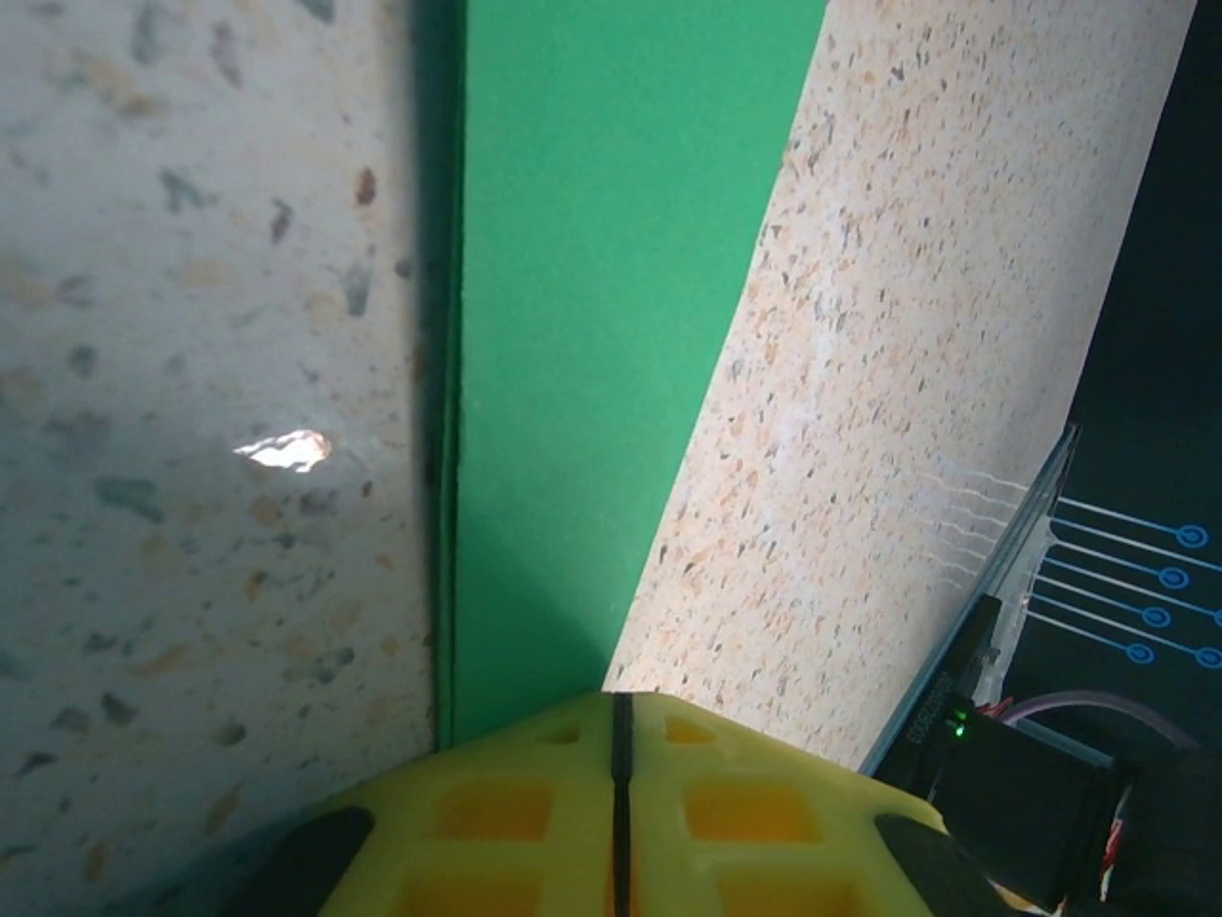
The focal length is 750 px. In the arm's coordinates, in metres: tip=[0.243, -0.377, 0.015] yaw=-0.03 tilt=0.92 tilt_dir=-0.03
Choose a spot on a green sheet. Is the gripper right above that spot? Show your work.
Green sheet: at (625, 125)
Spot straight below the gripper: (587, 710)
Error right in the picture ≈ 0.003 m
Error up in the picture ≈ 0.069 m
Picture right, in the arm's axes = (cos(yaw), sin(yaw)) = (cos(-0.03), sin(-0.03)) = (1.000, -0.030)
Picture up, in the arm's axes = (-sin(yaw), cos(yaw)) = (0.030, 1.000)
Move = error right × picture right + error up × picture up = 0.003 × (1.000, -0.030) + 0.069 × (0.030, 1.000) = (0.005, 0.069) m
New position = tip + move = (0.243, -0.377) + (0.005, 0.069) = (0.248, -0.308) m
Distance to move = √(0.005² + 0.069²) = 0.069 m
Lined up (within 0.02 m)? 0.069 ≥ 0.02, so no
